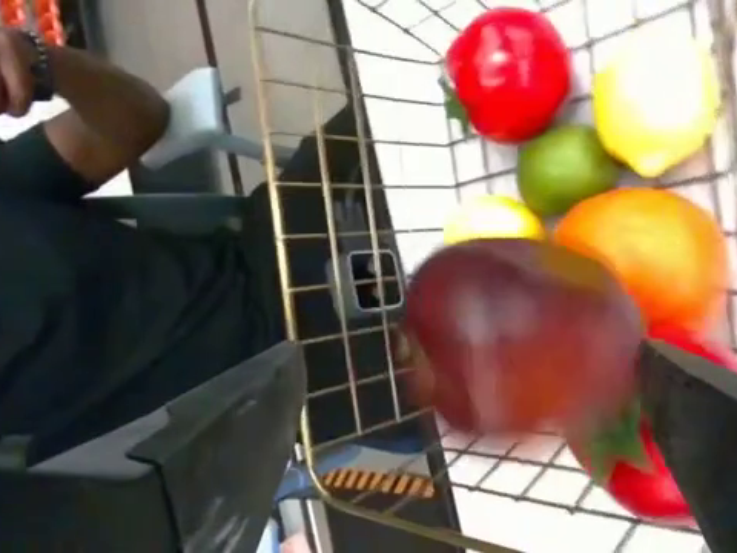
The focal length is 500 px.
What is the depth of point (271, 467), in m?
0.089
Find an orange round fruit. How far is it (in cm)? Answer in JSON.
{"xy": [639, 229], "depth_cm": 20.1}
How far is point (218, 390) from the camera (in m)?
0.081
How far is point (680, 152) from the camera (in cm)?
21.6
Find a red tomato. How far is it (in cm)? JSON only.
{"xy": [508, 71], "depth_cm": 24.1}
